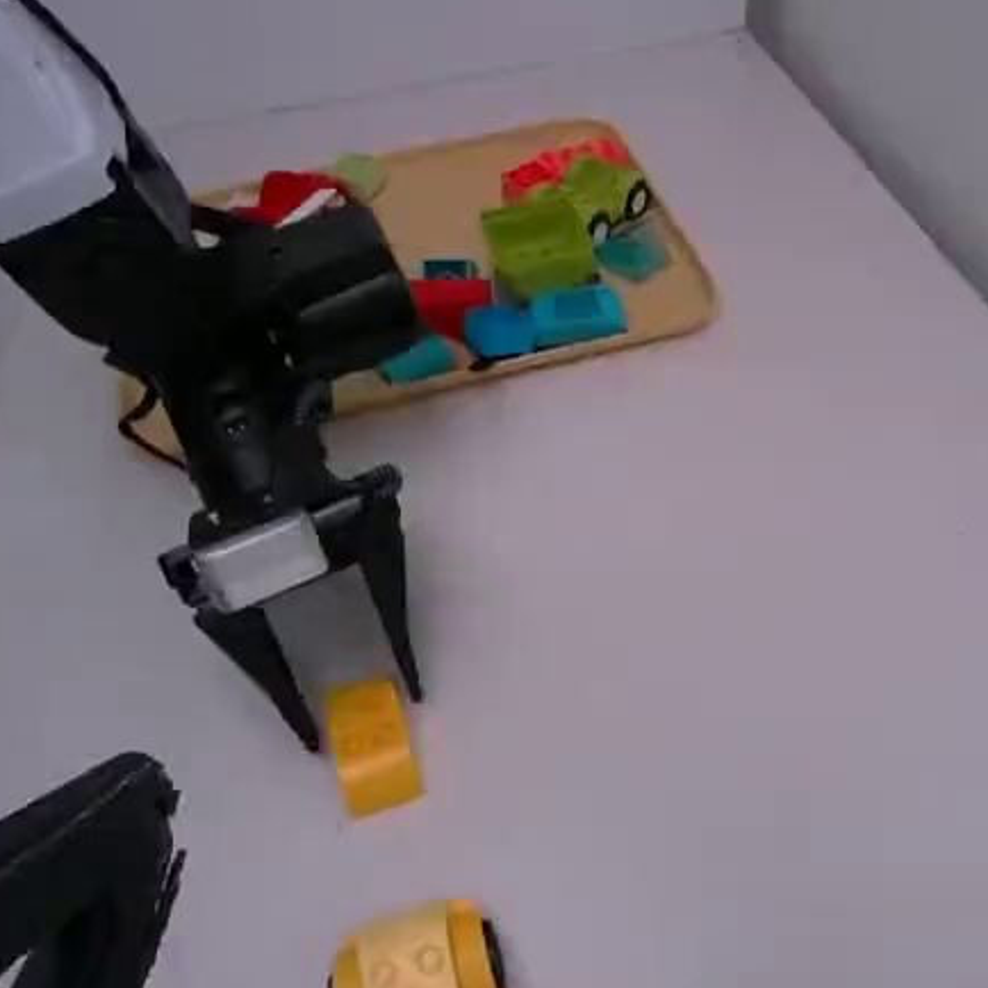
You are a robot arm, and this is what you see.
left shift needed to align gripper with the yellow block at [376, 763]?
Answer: yes
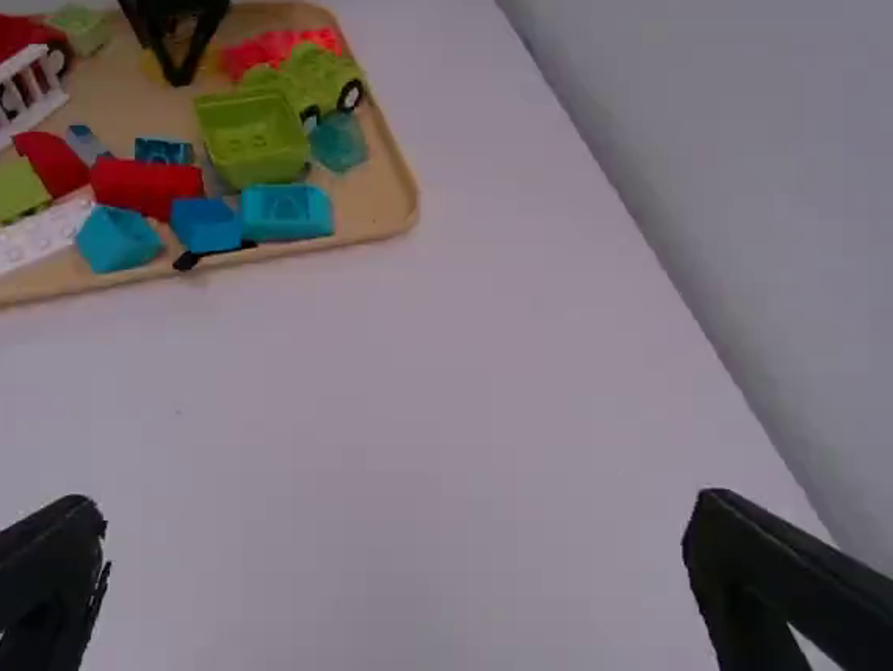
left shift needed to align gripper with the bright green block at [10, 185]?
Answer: yes
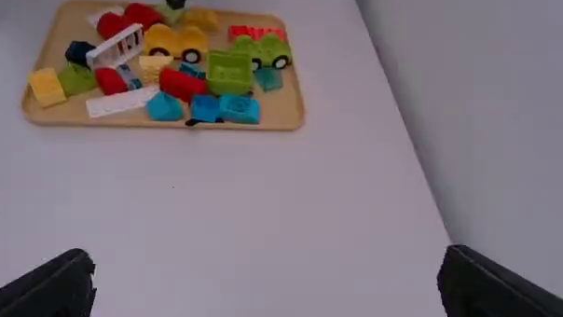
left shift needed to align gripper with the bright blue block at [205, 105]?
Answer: yes
